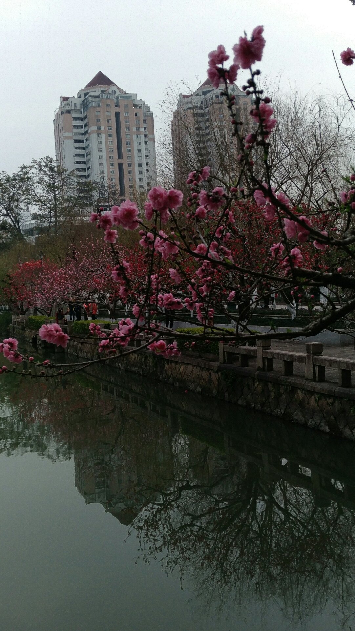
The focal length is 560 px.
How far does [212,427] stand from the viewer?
36.3ft

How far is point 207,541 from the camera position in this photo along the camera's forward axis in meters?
6.50

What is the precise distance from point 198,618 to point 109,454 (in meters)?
5.21

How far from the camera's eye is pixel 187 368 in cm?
1416

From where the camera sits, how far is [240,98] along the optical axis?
125ft

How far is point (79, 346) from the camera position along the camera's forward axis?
23.1 m

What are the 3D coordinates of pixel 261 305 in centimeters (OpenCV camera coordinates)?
(310, -35, 2061)

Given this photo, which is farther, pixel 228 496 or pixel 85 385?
pixel 85 385

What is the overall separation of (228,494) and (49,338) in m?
4.55

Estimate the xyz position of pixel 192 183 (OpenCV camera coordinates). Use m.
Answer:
(0.12, -1.04, 4.40)

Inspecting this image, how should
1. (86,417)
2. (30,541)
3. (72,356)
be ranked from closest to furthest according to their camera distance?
1. (30,541)
2. (86,417)
3. (72,356)

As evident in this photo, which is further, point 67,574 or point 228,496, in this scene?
point 228,496

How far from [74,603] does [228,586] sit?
1.48m

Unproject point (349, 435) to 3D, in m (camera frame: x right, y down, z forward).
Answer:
(2.65, 1.84, 8.58)

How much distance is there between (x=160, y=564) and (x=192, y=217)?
12.3ft

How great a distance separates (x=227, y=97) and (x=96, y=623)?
4.37 m

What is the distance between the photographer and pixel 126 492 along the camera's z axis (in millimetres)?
8047

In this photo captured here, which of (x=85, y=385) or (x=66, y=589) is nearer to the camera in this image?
(x=66, y=589)

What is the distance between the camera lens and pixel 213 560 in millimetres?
6039

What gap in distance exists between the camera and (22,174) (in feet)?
139

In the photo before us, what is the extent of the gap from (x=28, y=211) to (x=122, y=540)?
132ft

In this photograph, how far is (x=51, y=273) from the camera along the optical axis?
29.8 meters

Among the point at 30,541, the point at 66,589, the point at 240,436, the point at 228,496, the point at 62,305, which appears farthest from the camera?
the point at 62,305
